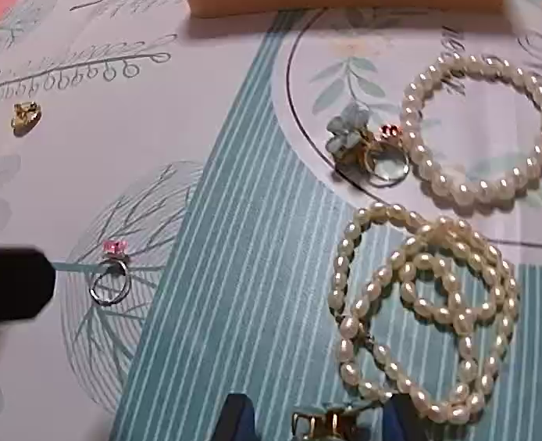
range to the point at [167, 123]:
21.2cm.
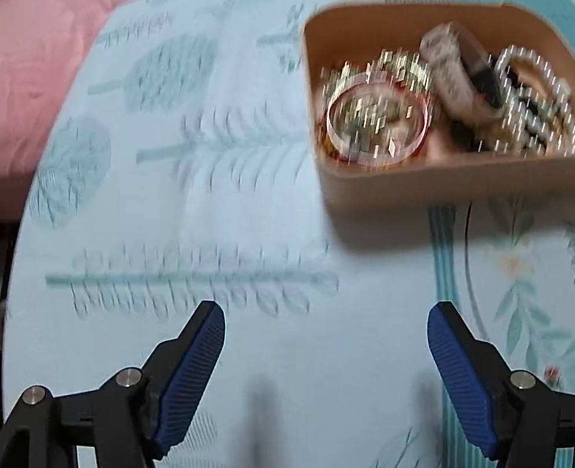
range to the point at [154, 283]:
19.1cm.
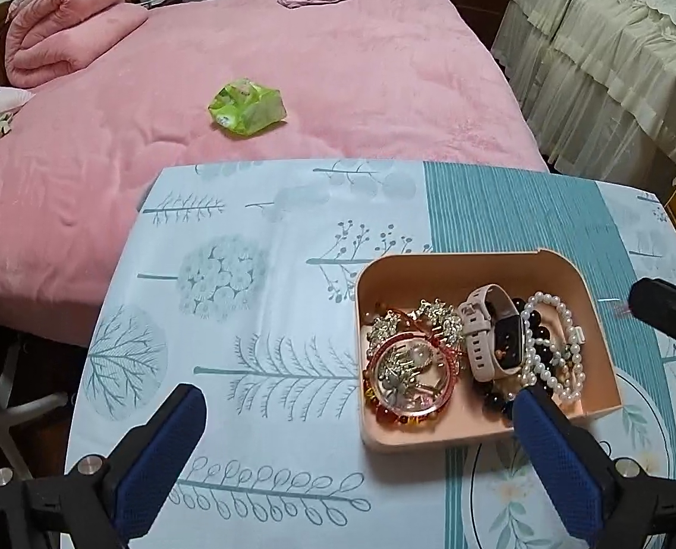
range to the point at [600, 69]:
86.8cm.
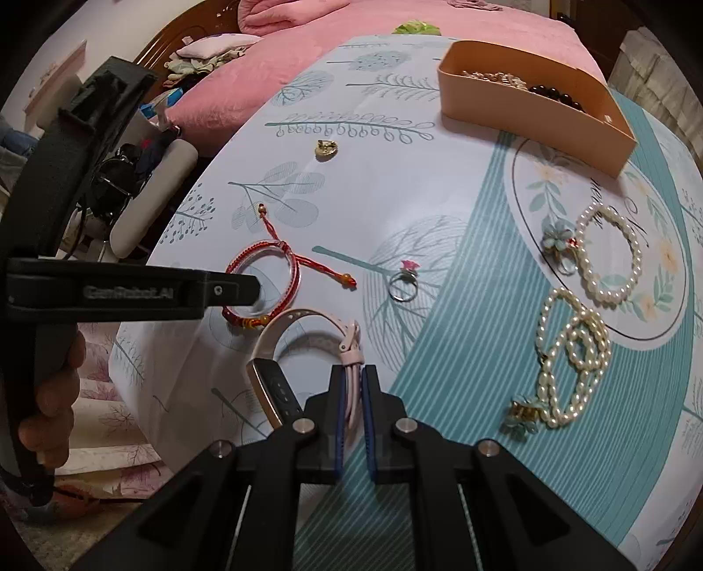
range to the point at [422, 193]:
16.7cm.
